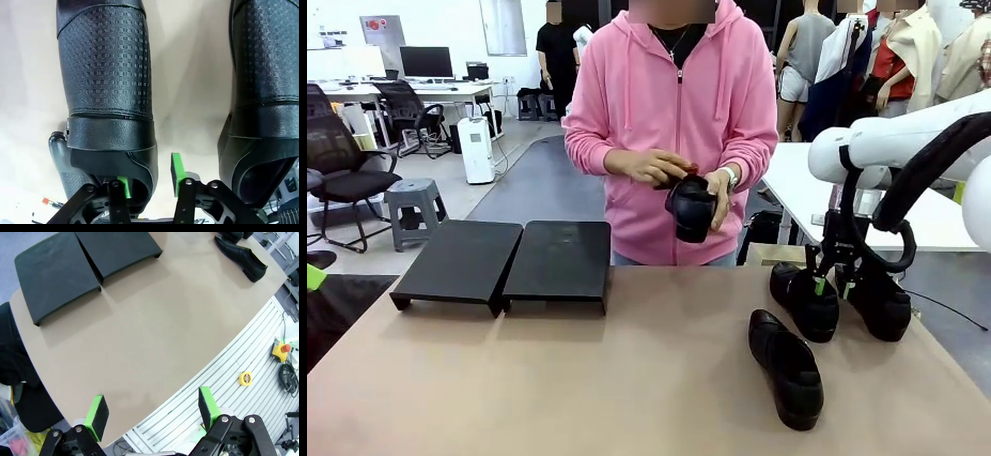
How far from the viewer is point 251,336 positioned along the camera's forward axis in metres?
0.69

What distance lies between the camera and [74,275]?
16.01 inches

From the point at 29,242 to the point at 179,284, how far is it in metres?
2.31

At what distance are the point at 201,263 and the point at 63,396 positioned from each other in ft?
2.12

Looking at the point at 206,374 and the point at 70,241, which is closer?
the point at 70,241

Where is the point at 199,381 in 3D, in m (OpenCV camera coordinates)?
(0.185, 0.129, 0.613)

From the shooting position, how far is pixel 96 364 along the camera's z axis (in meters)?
0.44

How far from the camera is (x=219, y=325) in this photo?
1.711 ft

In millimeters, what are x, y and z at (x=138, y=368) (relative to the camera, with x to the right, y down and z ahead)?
(-33, 60, 454)

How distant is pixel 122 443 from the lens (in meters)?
1.07

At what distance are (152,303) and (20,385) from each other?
0.95 m

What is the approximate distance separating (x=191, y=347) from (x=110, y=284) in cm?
31.6

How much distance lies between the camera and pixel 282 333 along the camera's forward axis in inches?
28.62

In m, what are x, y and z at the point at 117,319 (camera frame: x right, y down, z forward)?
(-0.096, -0.080, 0.477)

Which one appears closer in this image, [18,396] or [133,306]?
[133,306]

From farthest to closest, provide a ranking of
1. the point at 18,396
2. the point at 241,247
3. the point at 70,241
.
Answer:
the point at 18,396 → the point at 241,247 → the point at 70,241

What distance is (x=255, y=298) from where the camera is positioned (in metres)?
0.58

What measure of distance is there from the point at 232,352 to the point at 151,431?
1.481ft

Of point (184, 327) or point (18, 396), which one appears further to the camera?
point (18, 396)

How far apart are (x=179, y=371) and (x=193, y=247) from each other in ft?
1.64

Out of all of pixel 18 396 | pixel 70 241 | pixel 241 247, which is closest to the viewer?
pixel 70 241

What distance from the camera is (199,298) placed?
53.4cm

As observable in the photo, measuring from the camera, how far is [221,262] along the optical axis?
596mm
